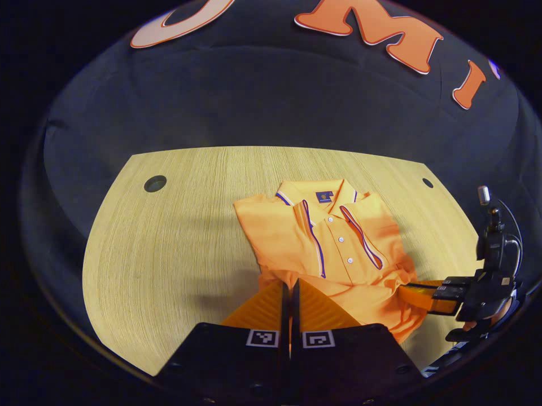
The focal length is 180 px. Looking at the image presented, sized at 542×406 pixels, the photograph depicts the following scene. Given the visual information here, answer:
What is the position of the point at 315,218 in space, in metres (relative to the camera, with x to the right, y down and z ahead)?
(0.080, 0.031, 0.313)

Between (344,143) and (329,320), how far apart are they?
517 mm

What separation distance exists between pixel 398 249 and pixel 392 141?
0.42m

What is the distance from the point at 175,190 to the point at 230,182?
12.0 cm

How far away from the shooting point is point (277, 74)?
0.28m

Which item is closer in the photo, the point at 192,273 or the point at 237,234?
the point at 192,273

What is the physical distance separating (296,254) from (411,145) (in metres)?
0.62

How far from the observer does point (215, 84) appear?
0.942 feet

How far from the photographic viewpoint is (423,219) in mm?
347

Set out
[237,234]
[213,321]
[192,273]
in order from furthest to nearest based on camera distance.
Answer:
1. [237,234]
2. [192,273]
3. [213,321]

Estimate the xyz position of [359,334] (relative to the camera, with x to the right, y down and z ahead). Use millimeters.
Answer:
(39, 70, 55)

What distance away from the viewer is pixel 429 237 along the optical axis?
0.31 meters

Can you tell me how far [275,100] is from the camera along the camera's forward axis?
1.129 ft

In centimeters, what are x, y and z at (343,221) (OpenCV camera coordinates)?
(13.7, 4.0, 32.0)

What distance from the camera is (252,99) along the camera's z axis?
33.6 centimetres

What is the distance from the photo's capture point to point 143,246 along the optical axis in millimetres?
248

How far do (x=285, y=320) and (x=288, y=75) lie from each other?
0.43 meters

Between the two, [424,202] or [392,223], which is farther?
[424,202]

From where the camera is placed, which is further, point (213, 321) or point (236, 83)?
point (236, 83)

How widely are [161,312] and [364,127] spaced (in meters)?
0.65

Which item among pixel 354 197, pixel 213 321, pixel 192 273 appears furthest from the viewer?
pixel 354 197

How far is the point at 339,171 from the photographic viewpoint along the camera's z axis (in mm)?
433

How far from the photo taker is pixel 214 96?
31.3 centimetres
